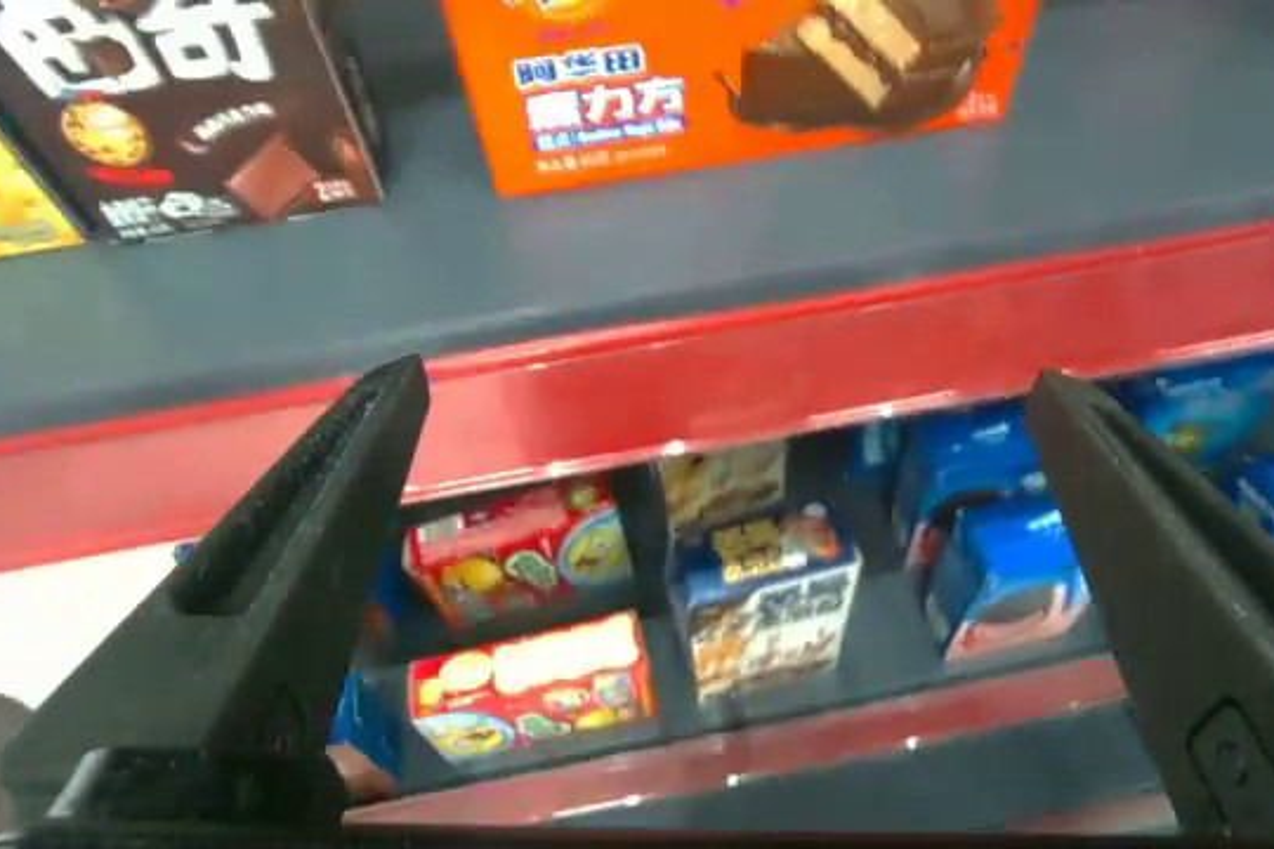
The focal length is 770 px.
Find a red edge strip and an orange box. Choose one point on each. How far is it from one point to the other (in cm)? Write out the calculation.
Red edge strip: pixel (909, 345), depth ≈ 21.7 cm
Orange box: pixel (626, 90), depth ≈ 21.4 cm
Difference across the image ≈ 10.7 cm
Depth difference = 21.7 − 21.4 = 0.3 cm
Distance = √(difference across the image² + depth difference²) = √(10.7² + 0.3²) = 10.7 cm
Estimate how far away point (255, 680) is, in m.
0.07
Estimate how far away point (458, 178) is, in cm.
25.0
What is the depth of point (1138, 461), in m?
0.10
